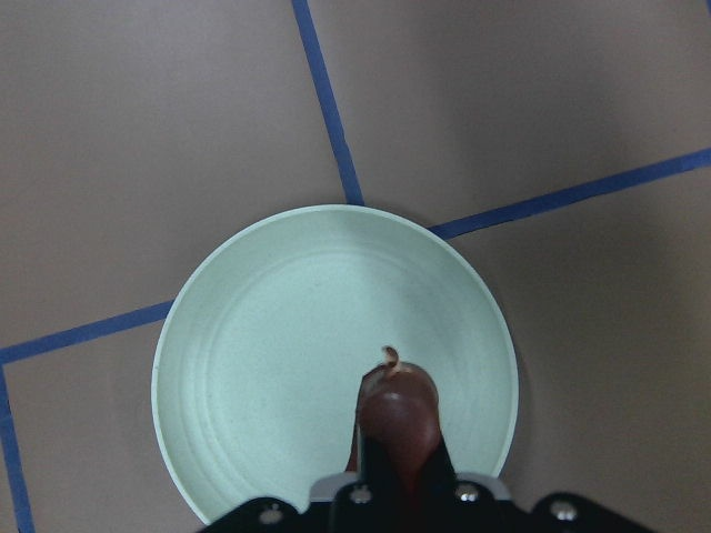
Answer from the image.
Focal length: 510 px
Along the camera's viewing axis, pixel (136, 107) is 32 centimetres out.
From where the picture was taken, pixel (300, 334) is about 30 centimetres away.
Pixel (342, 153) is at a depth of 31 centimetres.
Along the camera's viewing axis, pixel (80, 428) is 31 centimetres out.
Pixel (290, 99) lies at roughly 32 centimetres from the camera.
